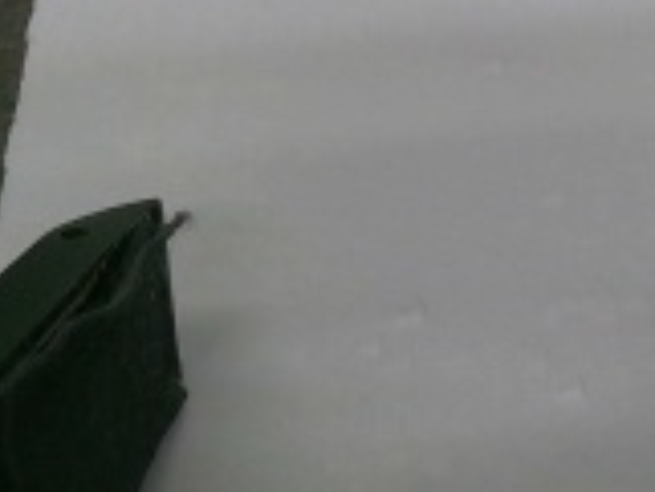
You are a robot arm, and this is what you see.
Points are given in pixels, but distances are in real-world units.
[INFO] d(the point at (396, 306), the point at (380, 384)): 1.3 cm
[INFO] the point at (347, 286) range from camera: 14.5 cm
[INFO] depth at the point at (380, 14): 17.0 cm
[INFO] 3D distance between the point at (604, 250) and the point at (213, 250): 6.5 cm
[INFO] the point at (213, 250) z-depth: 15.2 cm
